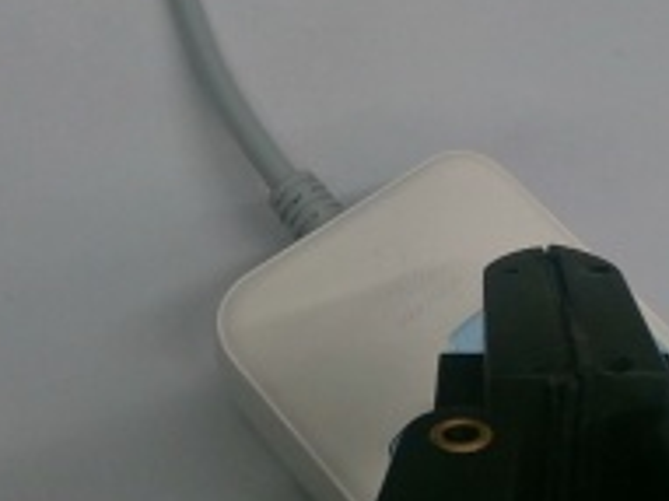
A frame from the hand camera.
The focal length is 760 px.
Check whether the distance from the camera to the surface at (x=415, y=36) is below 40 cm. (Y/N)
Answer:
Y
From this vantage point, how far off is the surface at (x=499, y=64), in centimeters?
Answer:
21.4 cm
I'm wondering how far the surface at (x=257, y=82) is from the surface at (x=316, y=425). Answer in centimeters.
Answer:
10.4 cm
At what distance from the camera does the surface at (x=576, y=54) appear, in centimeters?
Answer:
21.8 cm
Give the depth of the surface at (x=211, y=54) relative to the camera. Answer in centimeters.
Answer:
20.1 cm
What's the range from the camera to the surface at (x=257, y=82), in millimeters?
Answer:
204 mm
